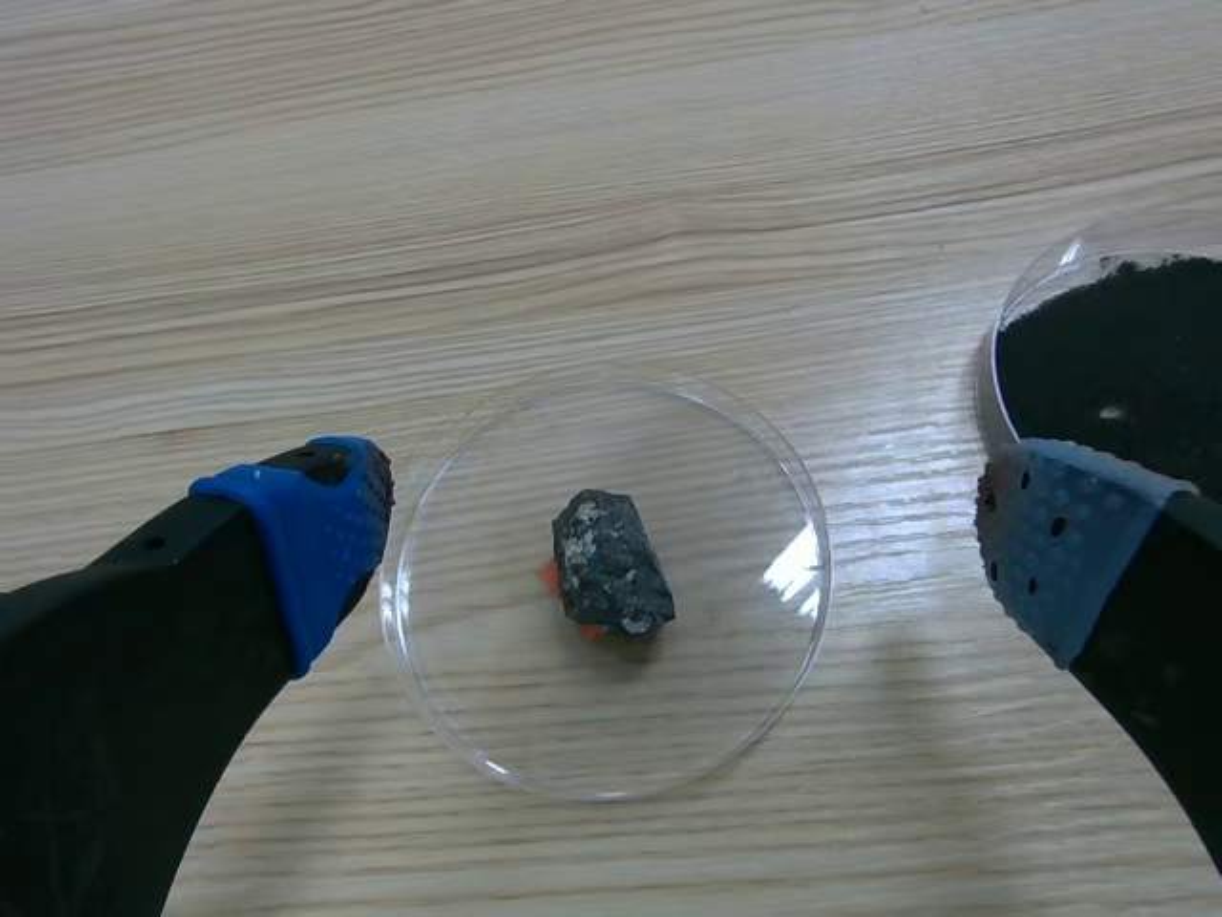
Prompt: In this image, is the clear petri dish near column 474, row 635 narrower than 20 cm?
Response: Yes.

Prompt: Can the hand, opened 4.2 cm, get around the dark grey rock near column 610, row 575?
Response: Yes.

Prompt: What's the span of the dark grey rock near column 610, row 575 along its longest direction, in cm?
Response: 3.0

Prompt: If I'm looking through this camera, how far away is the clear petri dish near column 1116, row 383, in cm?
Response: 15.9

